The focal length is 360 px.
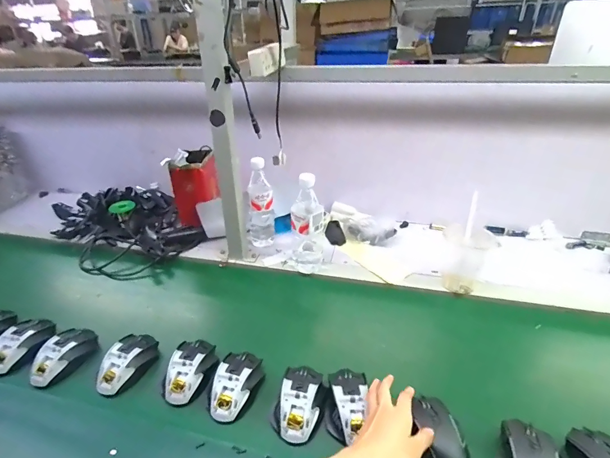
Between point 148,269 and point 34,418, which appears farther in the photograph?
point 148,269

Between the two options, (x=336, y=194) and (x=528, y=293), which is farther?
(x=336, y=194)

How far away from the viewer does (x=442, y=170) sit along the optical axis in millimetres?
951

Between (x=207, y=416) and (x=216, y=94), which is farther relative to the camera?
(x=216, y=94)

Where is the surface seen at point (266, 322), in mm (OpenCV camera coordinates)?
(-85, 202, 785)

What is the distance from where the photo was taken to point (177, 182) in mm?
921

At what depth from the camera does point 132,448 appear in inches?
19.38

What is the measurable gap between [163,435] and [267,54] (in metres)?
0.71

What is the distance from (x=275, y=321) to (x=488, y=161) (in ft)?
2.08

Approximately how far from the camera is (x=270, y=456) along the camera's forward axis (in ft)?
1.59

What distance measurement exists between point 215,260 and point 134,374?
1.073 ft

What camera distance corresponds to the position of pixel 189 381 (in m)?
0.56

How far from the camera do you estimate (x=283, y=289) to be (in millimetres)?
813

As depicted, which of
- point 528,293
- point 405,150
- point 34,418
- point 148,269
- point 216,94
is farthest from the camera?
point 405,150

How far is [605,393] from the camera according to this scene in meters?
0.78

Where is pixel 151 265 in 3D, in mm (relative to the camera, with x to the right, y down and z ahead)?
(-372, 87, 860)

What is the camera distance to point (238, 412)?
53.4 centimetres

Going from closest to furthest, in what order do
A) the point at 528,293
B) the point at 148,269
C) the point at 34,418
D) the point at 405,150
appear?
1. the point at 34,418
2. the point at 528,293
3. the point at 148,269
4. the point at 405,150

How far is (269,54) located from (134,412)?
707 mm

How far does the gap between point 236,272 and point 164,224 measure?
315 millimetres

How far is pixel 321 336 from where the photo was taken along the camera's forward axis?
0.81 metres

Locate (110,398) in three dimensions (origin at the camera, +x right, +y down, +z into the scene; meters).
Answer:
(-0.310, 0.268, 0.562)

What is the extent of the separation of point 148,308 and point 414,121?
75.3cm
